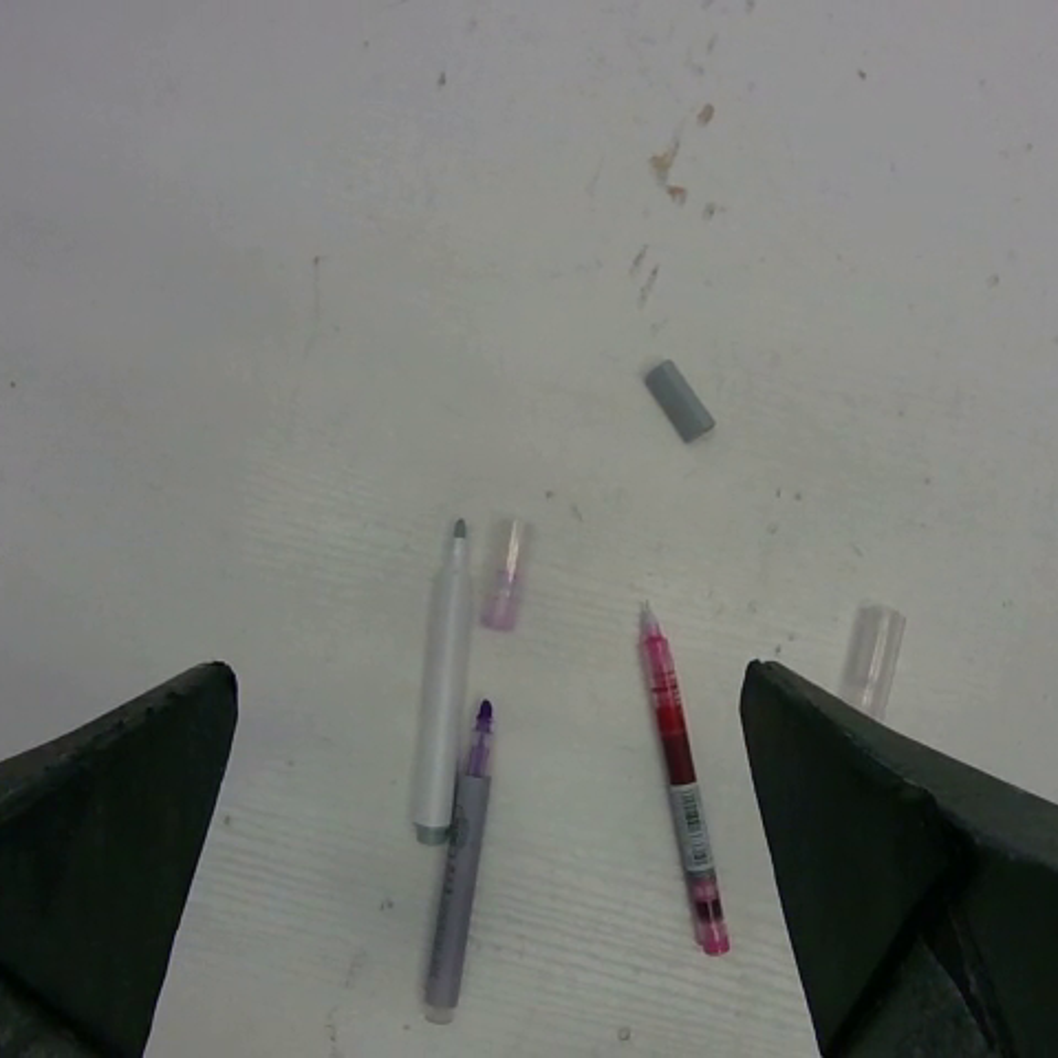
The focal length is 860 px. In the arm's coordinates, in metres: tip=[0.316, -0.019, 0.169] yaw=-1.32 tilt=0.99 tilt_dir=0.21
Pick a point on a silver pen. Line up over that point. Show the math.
Silver pen: at (437, 684)
Where the gripper would land: (489, 672)
Error right in the image ≈ -0.019 m
Error up in the image ≈ -0.004 m
Image right, in the arm's axes = (cos(yaw), sin(yaw)) = (cos(-1.32), sin(-1.32)) = (0.248, -0.969)
Image up, in the arm's axes = (-sin(yaw), cos(yaw)) = (0.969, 0.248)
Move = error right × image right + error up × image up = -0.019 × (0.248, -0.969) + (-0.004) × (0.969, 0.248) = (-0.009, 0.017) m
Goal = tip + move = (0.316, -0.019) + (-0.009, 0.017) = (0.307, -0.002) m
Distance to move = √((-0.009)² + 0.017²) = 0.019 m
Lined up to begin with (within 0.02 m)? 0.019 < 0.02, so yes
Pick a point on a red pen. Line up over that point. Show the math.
Red pen: at (684, 783)
Where the gripper would land: (489, 672)
Error right in the image ≈ 0.069 m
Error up in the image ≈ -0.038 m
Image right, in the arm's axes = (cos(yaw), sin(yaw)) = (cos(-1.32), sin(-1.32)) = (0.248, -0.969)
Image up, in the arm's axes = (-sin(yaw), cos(yaw)) = (0.969, 0.248)
Move = error right × image right + error up × image up = 0.069 × (0.248, -0.969) + (-0.038) × (0.969, 0.248) = (-0.020, -0.076) m
Goal = tip + move = (0.316, -0.019) + (-0.020, -0.076) = (0.296, -0.095) m
Distance to move = √((-0.020)² + (-0.076)²) = 0.079 m
Lined up to begin with (within 0.02 m)? 0.079 ≥ 0.02, so no
